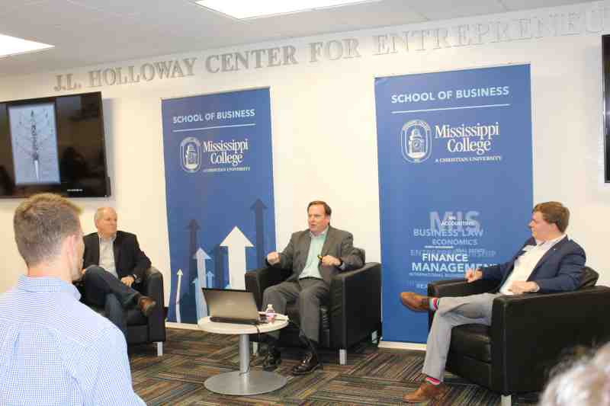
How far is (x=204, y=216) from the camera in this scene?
6.25 metres

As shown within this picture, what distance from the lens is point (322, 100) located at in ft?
18.9

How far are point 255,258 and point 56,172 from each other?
2531 millimetres

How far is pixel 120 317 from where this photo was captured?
204 inches

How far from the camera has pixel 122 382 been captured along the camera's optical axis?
151 centimetres

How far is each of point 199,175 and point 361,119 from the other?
1758 millimetres

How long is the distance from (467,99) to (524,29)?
0.69 m

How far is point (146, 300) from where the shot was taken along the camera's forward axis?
520 cm

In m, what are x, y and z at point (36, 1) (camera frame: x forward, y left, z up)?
(4.41, 1.88, 1.41)

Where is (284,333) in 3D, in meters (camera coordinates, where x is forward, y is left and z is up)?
(5.11, 0.16, -1.06)

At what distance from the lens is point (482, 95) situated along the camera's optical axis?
506 centimetres

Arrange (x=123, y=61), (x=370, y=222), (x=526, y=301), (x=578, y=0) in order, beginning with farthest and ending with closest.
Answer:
(x=123, y=61), (x=370, y=222), (x=578, y=0), (x=526, y=301)

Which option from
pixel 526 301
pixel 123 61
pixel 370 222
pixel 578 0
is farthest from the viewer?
pixel 123 61

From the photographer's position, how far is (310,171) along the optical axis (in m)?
5.84

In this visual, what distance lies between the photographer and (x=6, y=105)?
23.1 feet

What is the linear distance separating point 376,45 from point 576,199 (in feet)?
6.89

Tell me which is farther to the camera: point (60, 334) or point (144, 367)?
point (144, 367)

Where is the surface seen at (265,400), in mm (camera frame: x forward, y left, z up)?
(4293, 267, -1344)

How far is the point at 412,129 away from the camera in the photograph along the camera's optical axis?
17.5 feet

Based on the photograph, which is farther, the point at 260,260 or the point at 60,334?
the point at 260,260

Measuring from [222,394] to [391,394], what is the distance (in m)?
1.18

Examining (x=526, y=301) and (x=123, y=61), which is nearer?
(x=526, y=301)

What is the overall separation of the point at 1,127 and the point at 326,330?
180 inches
